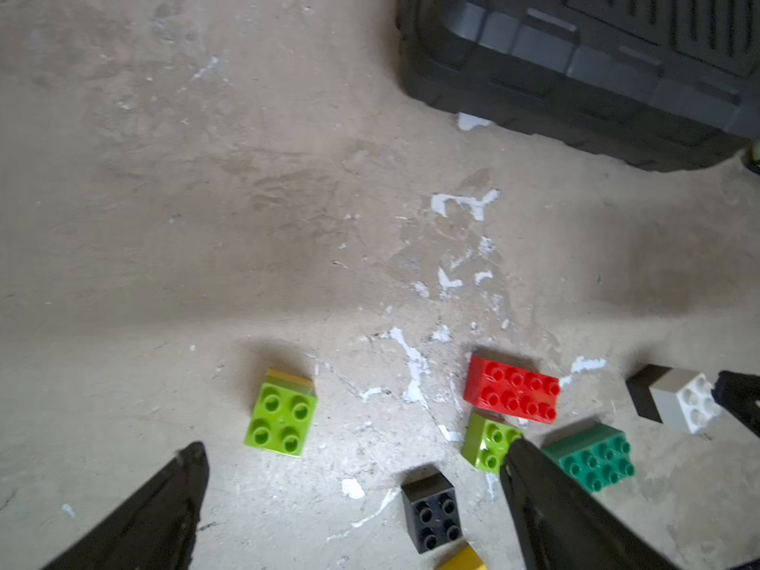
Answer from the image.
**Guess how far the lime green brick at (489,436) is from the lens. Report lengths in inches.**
8.6

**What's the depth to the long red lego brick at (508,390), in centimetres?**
22.6

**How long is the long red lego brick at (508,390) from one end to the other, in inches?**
2.7

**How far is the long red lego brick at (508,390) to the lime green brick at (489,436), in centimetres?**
3.2

